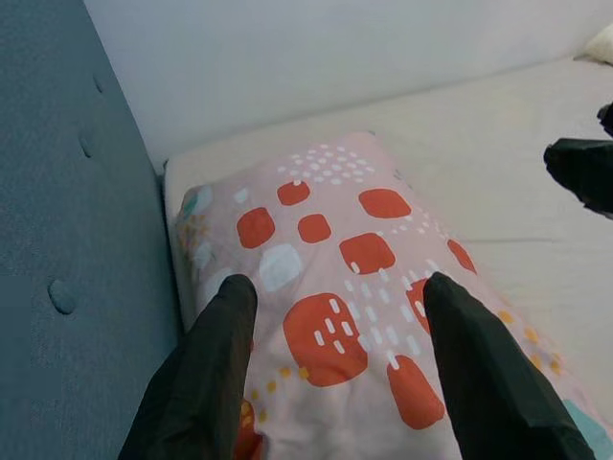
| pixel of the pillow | (336, 241) |
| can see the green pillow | No |
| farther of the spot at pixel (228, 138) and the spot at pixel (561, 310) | The spot at pixel (228, 138) |
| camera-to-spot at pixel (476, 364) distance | 0.075 metres |
